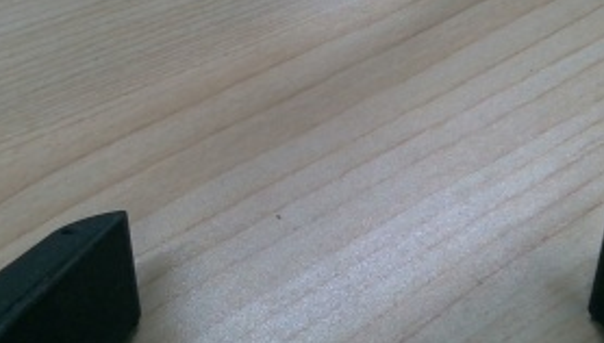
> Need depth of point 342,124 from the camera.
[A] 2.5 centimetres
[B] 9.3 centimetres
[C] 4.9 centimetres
B
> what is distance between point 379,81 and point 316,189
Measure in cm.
2.8 centimetres
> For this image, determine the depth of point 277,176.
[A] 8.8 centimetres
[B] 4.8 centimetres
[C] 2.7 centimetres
A
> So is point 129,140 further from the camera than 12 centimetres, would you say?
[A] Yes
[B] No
B
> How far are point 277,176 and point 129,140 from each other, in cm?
3.0 centimetres
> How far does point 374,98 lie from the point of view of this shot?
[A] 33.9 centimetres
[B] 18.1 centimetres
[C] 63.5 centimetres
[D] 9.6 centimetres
D
